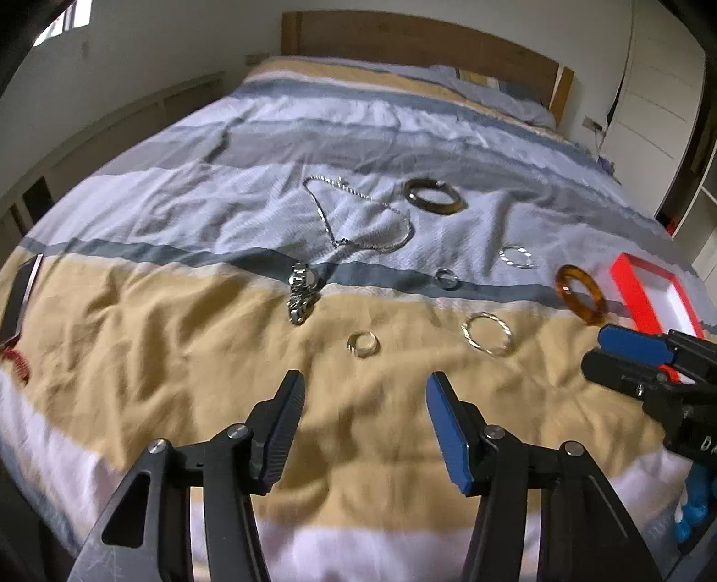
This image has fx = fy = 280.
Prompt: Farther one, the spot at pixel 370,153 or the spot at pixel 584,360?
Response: The spot at pixel 370,153.

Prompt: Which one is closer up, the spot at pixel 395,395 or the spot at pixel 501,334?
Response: The spot at pixel 395,395.

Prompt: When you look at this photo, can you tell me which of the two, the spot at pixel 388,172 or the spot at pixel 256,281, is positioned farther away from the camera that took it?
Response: The spot at pixel 388,172.

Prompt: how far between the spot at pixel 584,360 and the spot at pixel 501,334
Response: 8.7 centimetres.

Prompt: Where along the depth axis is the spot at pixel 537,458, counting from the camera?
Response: 6.0 centimetres.

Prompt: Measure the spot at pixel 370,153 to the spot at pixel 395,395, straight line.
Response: 37.1 centimetres.

